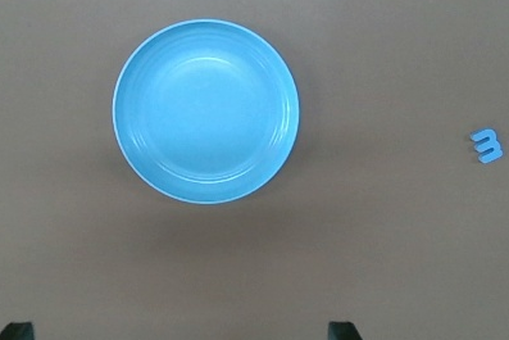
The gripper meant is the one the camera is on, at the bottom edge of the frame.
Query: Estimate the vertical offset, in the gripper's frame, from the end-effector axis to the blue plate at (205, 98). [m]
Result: up: 0.080
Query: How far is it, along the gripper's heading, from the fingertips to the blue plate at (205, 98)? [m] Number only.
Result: 0.387
